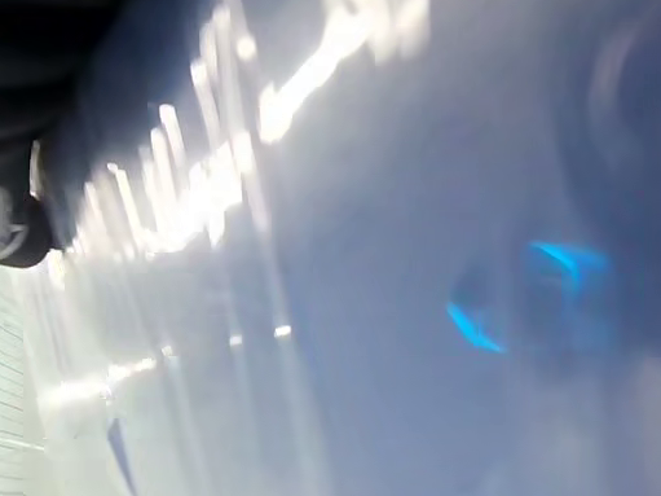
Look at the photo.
### Distance from camera to the surface at (x=503, y=165): does it exceed 20 cm? Yes or no?
no

### Could you estimate how far the surface at (x=607, y=394) is from the camera? Round it.
approximately 10 cm

### Nearer to camera: the surface at (x=433, y=408), or the surface at (x=617, y=34)?
the surface at (x=617, y=34)

### Distance of the surface at (x=556, y=194) from camera < 18 cm? Yes or no?
yes

